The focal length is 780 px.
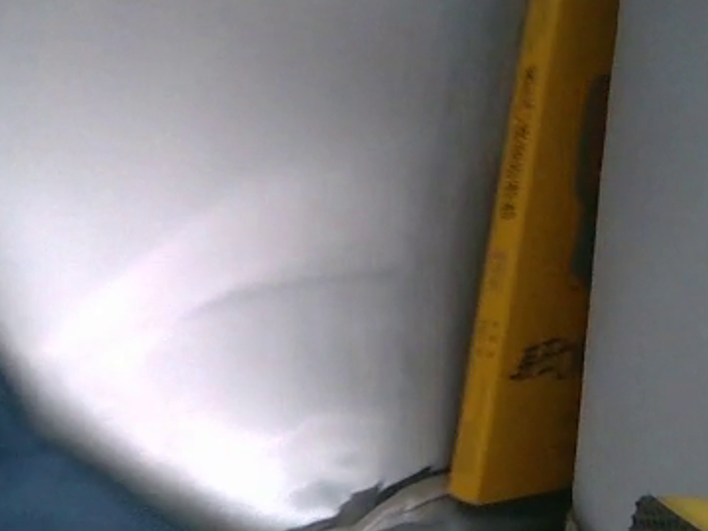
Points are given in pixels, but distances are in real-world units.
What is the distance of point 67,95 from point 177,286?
0.066 m

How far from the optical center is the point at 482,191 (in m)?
0.306

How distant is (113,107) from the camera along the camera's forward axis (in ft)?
0.717

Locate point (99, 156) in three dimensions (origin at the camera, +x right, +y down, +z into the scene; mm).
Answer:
(-74, -32, 216)

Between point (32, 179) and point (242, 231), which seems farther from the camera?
point (242, 231)

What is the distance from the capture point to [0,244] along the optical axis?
0.658ft

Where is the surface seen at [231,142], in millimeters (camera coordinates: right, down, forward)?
(-39, -39, 245)

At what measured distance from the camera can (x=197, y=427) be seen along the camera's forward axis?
0.797 ft

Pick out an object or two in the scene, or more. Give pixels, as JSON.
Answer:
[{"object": "yellow book", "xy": [537, 242]}]

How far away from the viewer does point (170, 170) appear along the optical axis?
0.231 metres

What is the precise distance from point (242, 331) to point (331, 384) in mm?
42

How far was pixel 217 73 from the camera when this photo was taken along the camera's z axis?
0.239 metres

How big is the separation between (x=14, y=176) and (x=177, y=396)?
8.4cm

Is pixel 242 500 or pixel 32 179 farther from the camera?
pixel 242 500

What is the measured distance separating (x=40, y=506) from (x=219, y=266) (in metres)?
0.089

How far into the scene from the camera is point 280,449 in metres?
0.263

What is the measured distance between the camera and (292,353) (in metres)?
0.263
